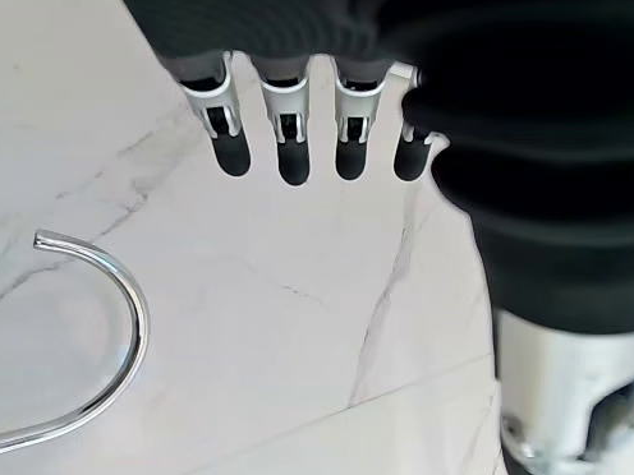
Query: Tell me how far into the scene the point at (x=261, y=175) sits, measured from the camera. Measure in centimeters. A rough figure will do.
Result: 70 centimeters.
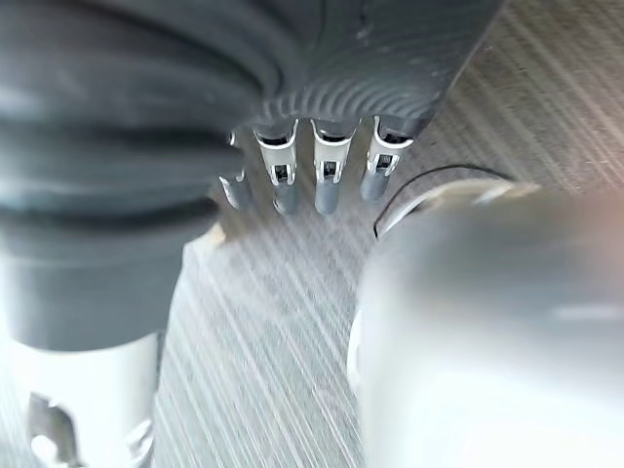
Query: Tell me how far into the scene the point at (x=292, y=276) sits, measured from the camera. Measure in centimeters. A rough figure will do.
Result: 60 centimeters.
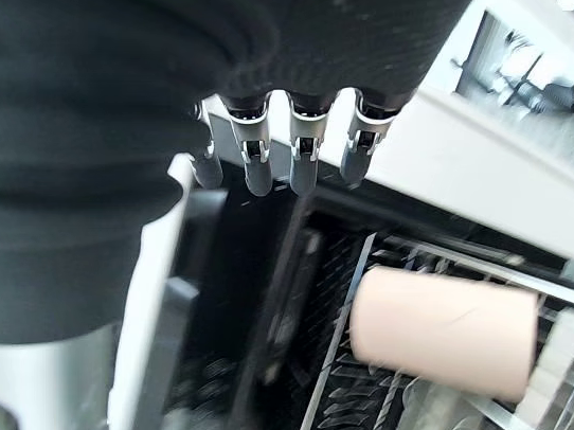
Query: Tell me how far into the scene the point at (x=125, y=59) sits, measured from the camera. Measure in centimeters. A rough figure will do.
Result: 5 centimeters.
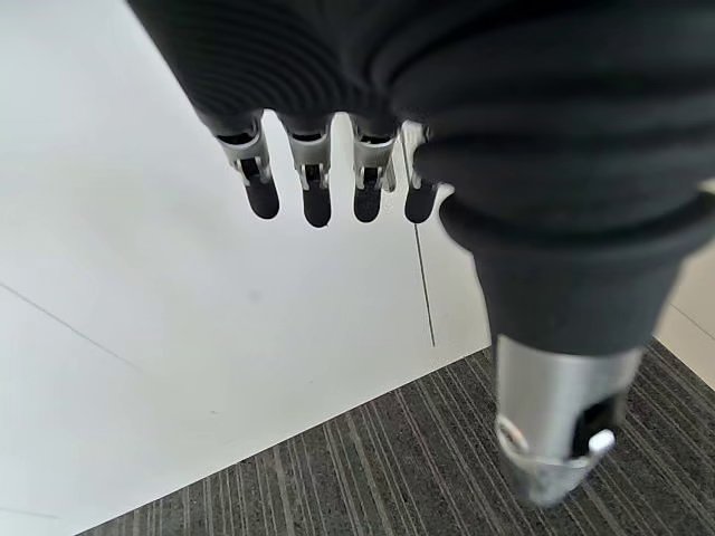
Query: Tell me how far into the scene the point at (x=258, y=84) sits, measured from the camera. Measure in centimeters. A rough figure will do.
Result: 8 centimeters.
